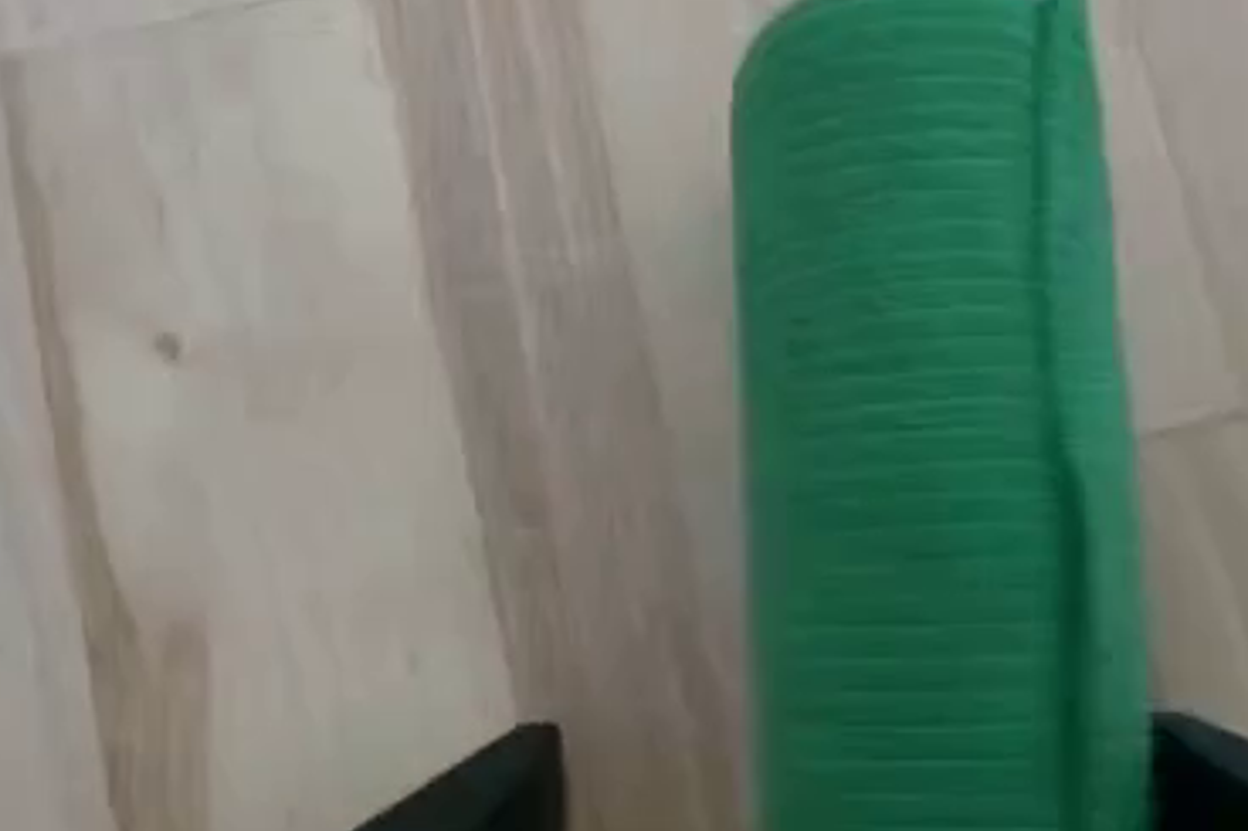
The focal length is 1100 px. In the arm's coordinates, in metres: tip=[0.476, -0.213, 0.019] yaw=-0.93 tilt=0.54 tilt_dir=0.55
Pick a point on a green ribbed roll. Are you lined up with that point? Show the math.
Green ribbed roll: pixel (954, 551)
Where the gripper would land: (843, 755)
Error right in the image ≈ 0.006 m
Error up in the image ≈ 0.017 m
Image right, in the arm's axes = (cos(yaw), sin(yaw)) = (cos(-0.93), sin(-0.93)) = (0.598, -0.802)
Image up, in the arm's axes = (-sin(yaw), cos(yaw)) = (0.802, 0.598)
Move = error right × image right + error up × image up = 0.006 × (0.598, -0.802) + 0.017 × (0.802, 0.598) = (0.017, 0.005) m
Target = tip + move = (0.476, -0.213) + (0.017, 0.005) = (0.493, -0.208) m
Distance to move = √(0.017² + 0.005²) = 0.018 m
Lined up (within 0.02 m)? 0.018 < 0.02, so yes
